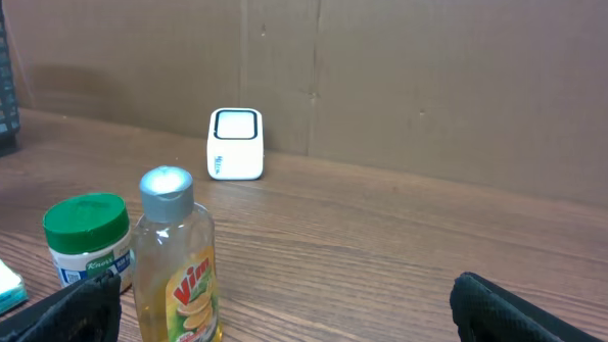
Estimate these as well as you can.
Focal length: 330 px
The depth at the surface at x=591, y=117 is fifty-one centimetres.
The direct distance between the surface at x=487, y=21 and the surface at x=9, y=92 works out to seventy-eight centimetres.
Measured from the camera, the farther of the surface at x=298, y=31 and the surface at x=487, y=21 is the surface at x=298, y=31.
